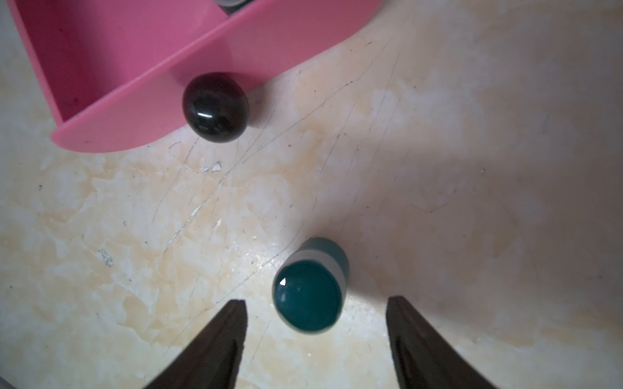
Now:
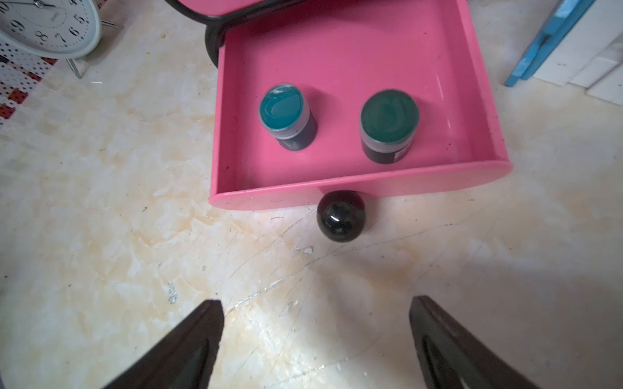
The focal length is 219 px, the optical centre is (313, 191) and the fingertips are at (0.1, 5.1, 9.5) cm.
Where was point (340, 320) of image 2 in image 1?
[264, 222]
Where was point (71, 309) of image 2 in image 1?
[24, 305]
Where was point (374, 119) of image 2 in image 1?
out of view
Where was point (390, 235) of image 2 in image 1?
[292, 118]
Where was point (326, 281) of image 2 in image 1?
[242, 191]
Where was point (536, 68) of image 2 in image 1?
out of view
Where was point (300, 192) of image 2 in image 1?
[167, 98]
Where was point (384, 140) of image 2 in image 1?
out of view
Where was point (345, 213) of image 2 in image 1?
[215, 104]
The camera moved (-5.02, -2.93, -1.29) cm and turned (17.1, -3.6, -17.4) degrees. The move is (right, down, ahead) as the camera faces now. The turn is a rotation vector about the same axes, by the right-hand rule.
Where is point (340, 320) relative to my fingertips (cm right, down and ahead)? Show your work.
In image 1: (264, 222)
Lens distortion: small
Corrected for the turn = (264, 222) rotated by (-17.1, 3.6, 17.4) degrees = (257, 276)
Disparity in x = 257 − 340 = -83 px
Pixels from centre = 257 − 313 = -56 px
Depth = (focal length × move right − pixels from centre × move ahead) ÷ disparity = (219 × (-5.02) − (-56) × (-1.29)) ÷ (-83) = (-1099.38 − 72.24) ÷ (-83) = -1171.62 ÷ (-83) = 14.1 cm
Right of the camera ≈ 1.7 cm
Down from the camera ≈ 7.8 cm
From the fingertips = (right, down, depth) − fingertips = (1.7, 7.8, 14.1) − (0.1, 5.1, 9.5) = (1.6, 2.7, 4.6) cm
Between the fingers? no
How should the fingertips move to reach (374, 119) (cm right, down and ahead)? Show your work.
In image 1: out of view, so can't triangulate
Depth ≈ 12.9 cm
Right of the camera ≈ 3.6 cm
Down from the camera ≈ -3.9 cm
From the fingertips = (right, down, depth) − fingertips = (3.6, -3.9, 12.9) − (0.1, 5.1, 9.5) = (3.5, -9.0, 3.4) cm
Between the fingers? no
